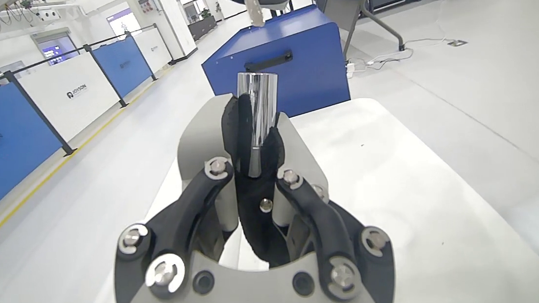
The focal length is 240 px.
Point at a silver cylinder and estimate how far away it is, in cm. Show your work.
Location: (257, 89)
Opposite edges: (257, 73), (257, 176)
Apparent size = 176 - 73 = 103 px
True size ≈ 5.1 cm
Distance = focal length × true size / apparent size = 240 × 5.1 / 103 = 11.9 cm
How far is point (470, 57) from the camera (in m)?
1.801
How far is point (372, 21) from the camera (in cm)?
356.2
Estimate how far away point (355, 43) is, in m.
2.967
